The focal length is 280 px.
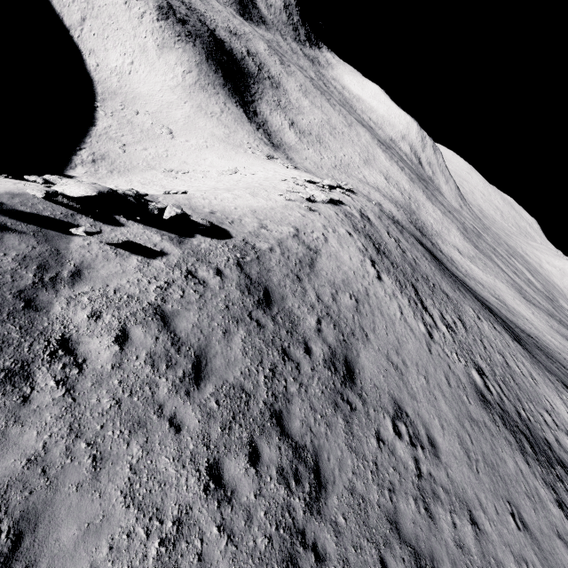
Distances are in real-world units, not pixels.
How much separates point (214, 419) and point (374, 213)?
93.4 feet

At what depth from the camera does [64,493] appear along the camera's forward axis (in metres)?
4.52

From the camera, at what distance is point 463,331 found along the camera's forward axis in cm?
2144

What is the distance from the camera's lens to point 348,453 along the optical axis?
8.16 metres

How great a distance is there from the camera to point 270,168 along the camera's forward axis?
43.4 metres

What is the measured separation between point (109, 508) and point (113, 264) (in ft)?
19.8

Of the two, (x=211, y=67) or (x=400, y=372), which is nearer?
(x=400, y=372)

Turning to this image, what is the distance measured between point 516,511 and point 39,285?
17.6 metres

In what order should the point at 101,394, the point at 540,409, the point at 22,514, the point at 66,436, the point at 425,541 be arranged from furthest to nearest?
the point at 540,409 → the point at 425,541 → the point at 101,394 → the point at 66,436 → the point at 22,514

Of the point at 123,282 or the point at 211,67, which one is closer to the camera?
the point at 123,282

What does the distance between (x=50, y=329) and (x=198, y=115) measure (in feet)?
208

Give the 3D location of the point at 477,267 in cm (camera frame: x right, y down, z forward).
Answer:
(5356, -453, 7844)

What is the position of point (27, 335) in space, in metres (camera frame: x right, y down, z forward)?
(-5.27, 1.05, 5.82)

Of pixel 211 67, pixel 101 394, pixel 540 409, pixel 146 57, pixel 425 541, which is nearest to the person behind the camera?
pixel 101 394

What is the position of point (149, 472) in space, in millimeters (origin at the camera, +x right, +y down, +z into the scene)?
(-2515, 3528, 5312)

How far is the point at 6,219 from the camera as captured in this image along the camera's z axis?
768cm

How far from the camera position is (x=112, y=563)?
435 cm

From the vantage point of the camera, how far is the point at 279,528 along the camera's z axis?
5938mm

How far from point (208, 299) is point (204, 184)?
28.7 metres

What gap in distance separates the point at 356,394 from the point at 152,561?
717 cm

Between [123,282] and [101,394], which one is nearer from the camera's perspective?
[101,394]

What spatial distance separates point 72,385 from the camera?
549 cm

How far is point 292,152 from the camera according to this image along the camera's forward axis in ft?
237
